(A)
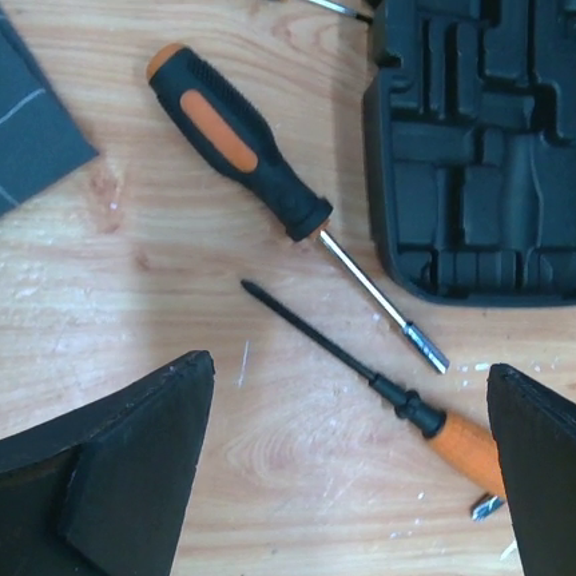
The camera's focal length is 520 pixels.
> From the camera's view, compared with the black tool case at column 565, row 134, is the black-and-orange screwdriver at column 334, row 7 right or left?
left
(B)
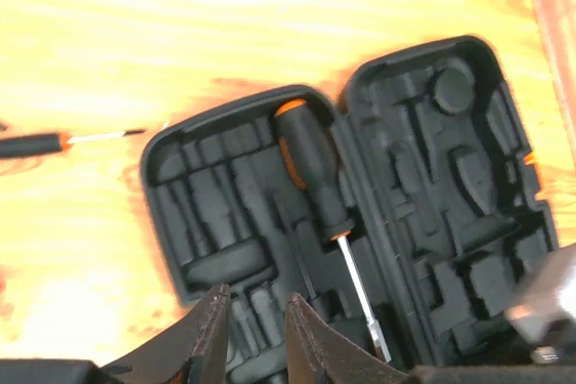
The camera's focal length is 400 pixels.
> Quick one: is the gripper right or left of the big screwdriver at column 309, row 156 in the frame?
left
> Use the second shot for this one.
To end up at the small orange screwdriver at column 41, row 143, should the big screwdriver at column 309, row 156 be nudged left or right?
left
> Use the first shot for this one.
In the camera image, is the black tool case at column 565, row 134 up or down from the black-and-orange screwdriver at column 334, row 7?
down
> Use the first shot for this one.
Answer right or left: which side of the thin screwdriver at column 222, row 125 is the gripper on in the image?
right
